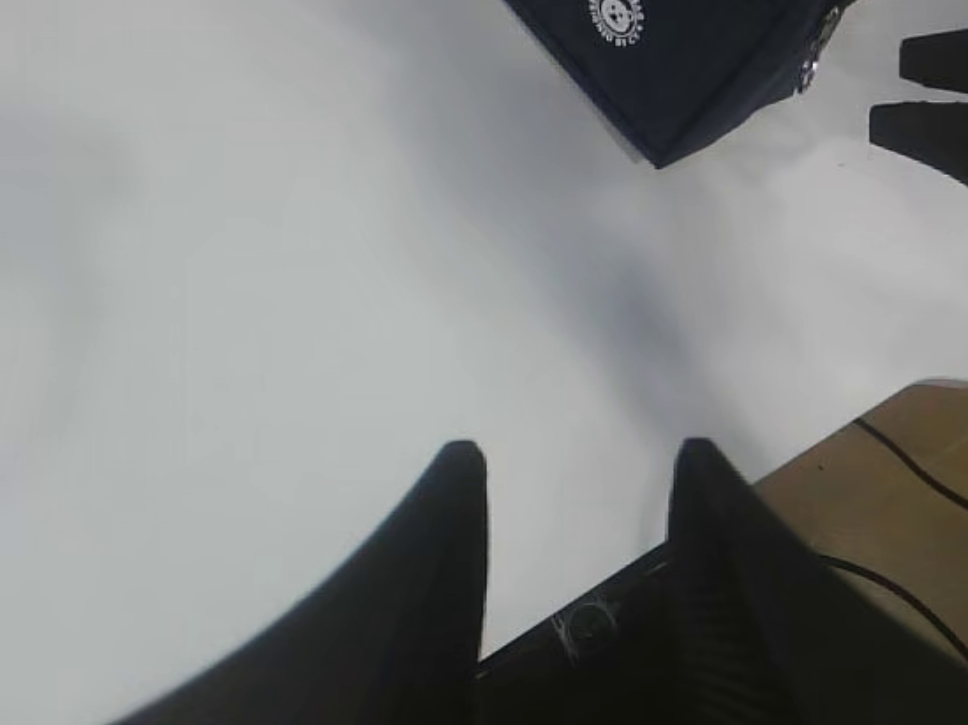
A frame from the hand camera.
Q1. what's the forward distance to the small white round logo @ (612,2) from the fingertips along the approach axis
Tell me briefly.
A1. Approximately 36.4 centimeters.

Q2. how to center the jaws on the small white round logo @ (612,2)? left or right, up or down, how much
Tell me briefly.
A2. 2.1 centimeters right and 4.2 centimeters up, then it's aligned.

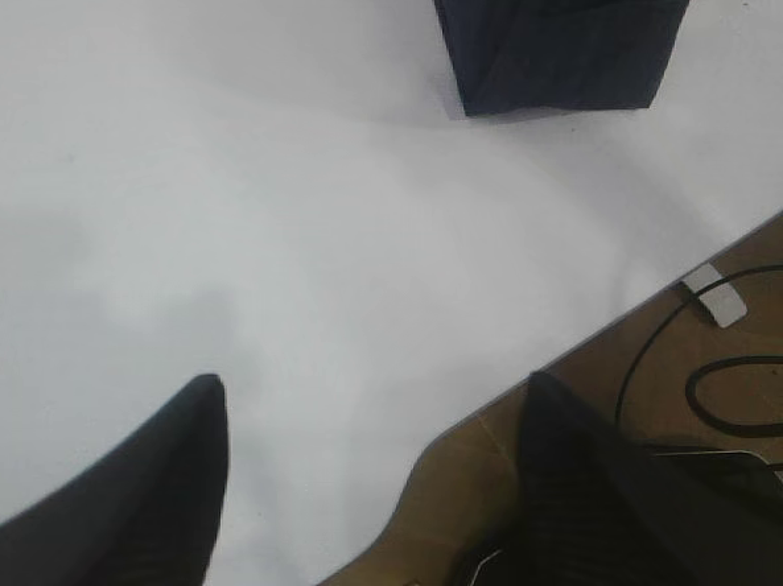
Q3. what's the forward distance to the fabric @ (567,31) from the fingertips along the approach axis
Tell me briefly.
A3. Approximately 26.6 centimeters.

Q4. how to center the jaws on the fabric @ (567,31)? left or right, up or down, how much
Tell me briefly.
A4. 10.6 centimeters right and 5.5 centimeters up, then it's aligned.

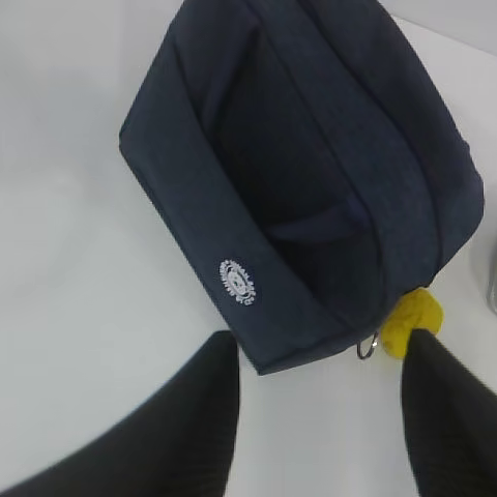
Q5. what's the forward distance to the round white logo @ (235,279) from the fingertips along the approach axis
Tell me briefly.
A5. Approximately 19.9 centimeters.

Q6. how to center the jaws on the bag @ (293,144)? left or right, up or down, how much
Tell me briefly.
A6. 1.3 centimeters left and 2.1 centimeters up, then it's aligned.

